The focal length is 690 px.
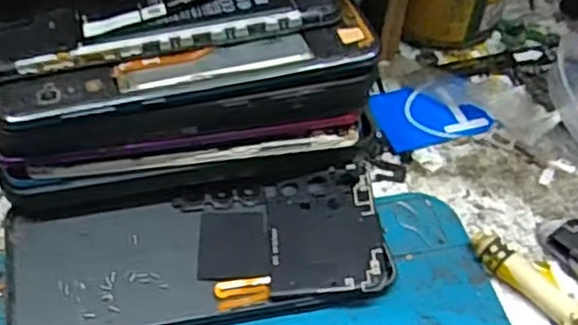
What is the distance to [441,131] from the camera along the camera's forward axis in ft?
1.197

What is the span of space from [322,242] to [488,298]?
0.074 m

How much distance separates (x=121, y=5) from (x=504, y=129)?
0.653ft

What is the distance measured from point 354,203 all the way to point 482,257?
0.059 metres

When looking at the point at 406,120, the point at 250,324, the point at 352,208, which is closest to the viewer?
the point at 250,324

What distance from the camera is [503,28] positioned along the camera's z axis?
423 mm

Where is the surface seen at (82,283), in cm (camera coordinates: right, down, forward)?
(-8.8, 5.1, 28.2)

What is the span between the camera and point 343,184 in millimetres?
322

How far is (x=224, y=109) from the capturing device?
0.931 feet

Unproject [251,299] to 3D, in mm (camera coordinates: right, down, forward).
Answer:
(-16, 57, 283)

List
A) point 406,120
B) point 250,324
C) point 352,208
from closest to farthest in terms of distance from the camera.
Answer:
point 250,324, point 352,208, point 406,120

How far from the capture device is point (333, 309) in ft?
0.935

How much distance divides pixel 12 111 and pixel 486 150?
0.750 feet

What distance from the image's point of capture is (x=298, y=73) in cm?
28.3

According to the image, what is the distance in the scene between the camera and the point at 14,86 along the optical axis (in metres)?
0.269

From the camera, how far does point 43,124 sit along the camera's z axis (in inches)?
10.45

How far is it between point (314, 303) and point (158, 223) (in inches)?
3.17

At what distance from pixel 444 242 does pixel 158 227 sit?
0.423 feet

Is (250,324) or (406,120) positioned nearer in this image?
(250,324)

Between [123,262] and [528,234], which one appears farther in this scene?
[528,234]

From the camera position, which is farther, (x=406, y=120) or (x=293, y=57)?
(x=406, y=120)

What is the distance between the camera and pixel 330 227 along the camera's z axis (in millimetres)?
303

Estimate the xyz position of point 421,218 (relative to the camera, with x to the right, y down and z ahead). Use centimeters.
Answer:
(6.0, 2.6, 32.4)
